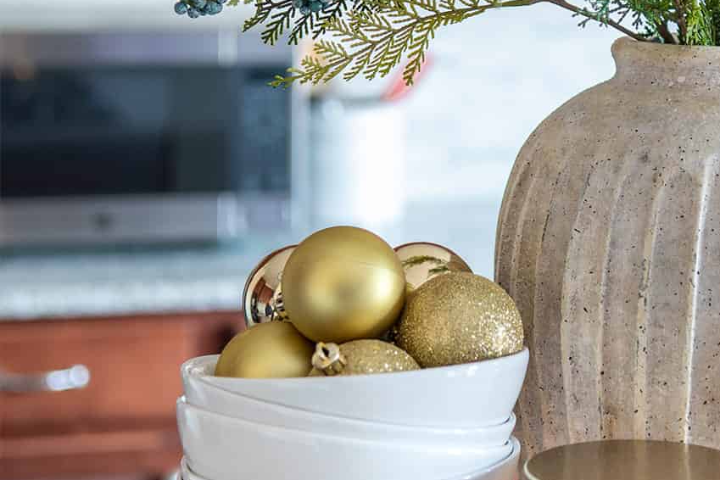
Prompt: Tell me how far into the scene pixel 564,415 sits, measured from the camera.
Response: 44.8 inches

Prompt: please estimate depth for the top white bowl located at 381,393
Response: 40.5 inches

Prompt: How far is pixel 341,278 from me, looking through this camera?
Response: 42.2 inches

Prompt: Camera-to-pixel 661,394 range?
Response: 43.3 inches

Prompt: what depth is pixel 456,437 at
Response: 41.4 inches

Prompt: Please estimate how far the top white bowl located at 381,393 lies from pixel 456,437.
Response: 1.8 inches

